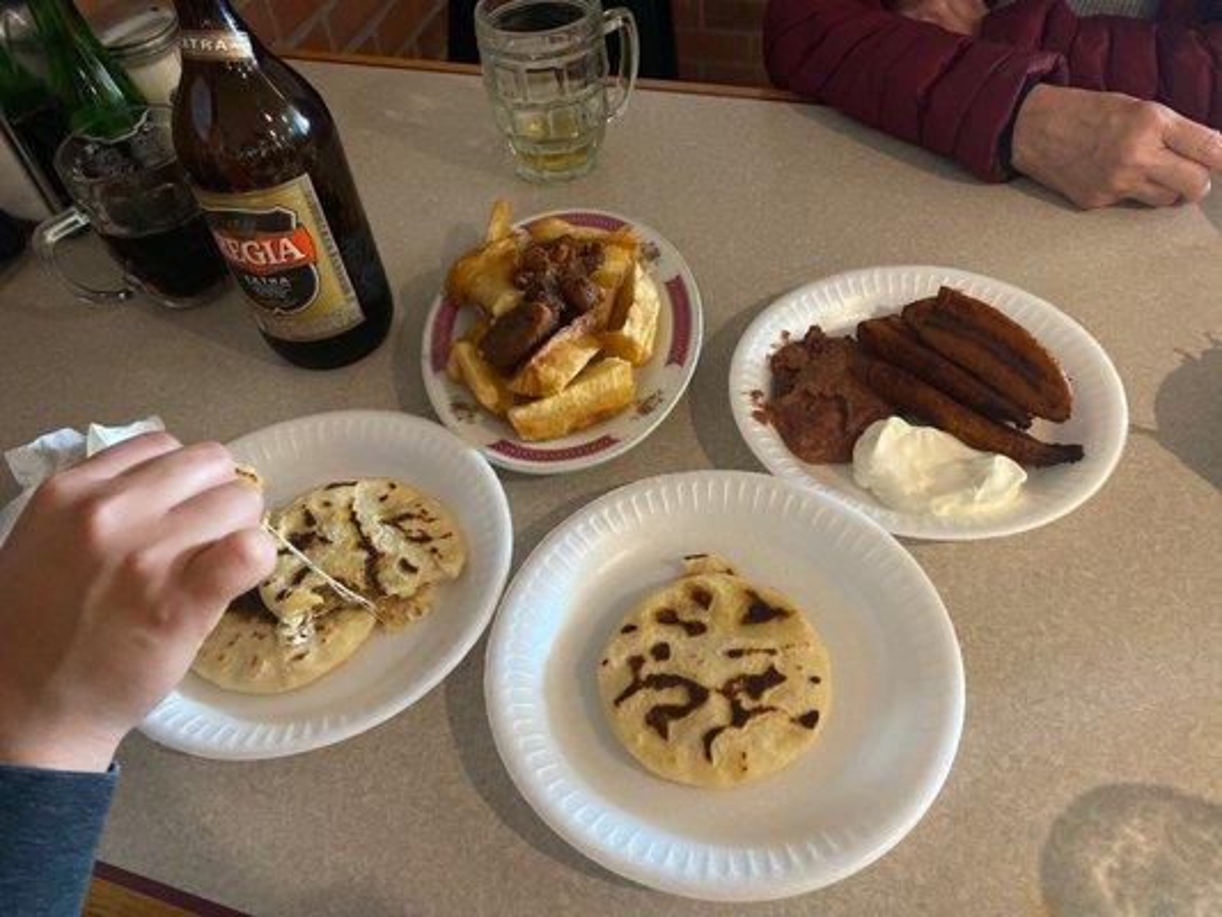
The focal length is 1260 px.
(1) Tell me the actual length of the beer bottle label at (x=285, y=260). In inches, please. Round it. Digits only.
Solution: 4
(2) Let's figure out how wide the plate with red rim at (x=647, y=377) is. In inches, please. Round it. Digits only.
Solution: 6
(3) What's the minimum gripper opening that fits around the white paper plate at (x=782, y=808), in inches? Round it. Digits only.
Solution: 9
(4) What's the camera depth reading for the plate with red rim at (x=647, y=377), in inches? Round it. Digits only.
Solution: 28
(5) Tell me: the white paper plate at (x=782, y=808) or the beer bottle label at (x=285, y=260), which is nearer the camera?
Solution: white paper plate
